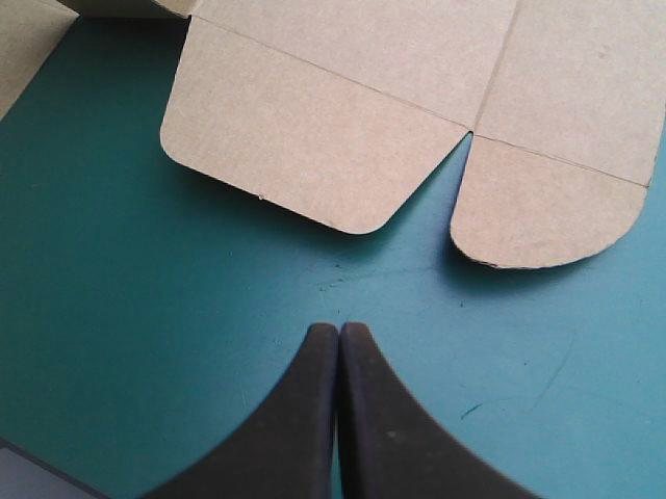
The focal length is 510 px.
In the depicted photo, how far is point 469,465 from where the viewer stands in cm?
6.7

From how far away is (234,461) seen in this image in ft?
0.220

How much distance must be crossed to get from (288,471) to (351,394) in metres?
0.026

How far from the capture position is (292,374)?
3.67 inches

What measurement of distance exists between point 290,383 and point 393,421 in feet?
0.066

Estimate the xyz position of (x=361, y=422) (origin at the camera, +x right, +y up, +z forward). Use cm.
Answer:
(0.5, -3.0, 7.9)

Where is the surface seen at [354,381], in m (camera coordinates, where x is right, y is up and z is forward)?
(0.004, -0.028, 0.092)

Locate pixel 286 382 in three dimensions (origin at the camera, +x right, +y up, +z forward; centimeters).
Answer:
(-0.8, -2.8, 9.1)

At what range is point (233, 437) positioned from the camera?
0.074m

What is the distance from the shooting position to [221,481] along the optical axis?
2.42 inches

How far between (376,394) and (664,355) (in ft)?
0.351

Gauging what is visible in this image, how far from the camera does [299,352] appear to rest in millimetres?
102

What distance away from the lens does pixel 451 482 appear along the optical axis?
0.063 meters

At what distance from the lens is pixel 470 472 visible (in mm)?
65

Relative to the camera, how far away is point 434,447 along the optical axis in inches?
2.82
